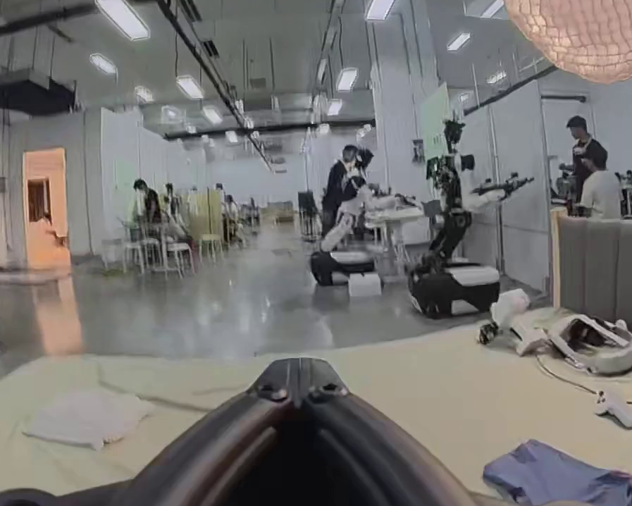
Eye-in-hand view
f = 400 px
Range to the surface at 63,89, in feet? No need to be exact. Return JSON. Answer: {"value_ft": 19}
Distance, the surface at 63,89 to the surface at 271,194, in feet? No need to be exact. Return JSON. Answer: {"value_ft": 15}
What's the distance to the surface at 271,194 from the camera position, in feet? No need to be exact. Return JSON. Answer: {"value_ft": 25}
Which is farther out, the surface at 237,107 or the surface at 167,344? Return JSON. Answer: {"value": "surface at 237,107"}
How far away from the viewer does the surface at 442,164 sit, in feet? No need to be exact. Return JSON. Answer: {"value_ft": 10}
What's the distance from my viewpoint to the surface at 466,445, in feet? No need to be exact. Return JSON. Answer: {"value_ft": 2}
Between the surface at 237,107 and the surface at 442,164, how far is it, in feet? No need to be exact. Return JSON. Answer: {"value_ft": 19}
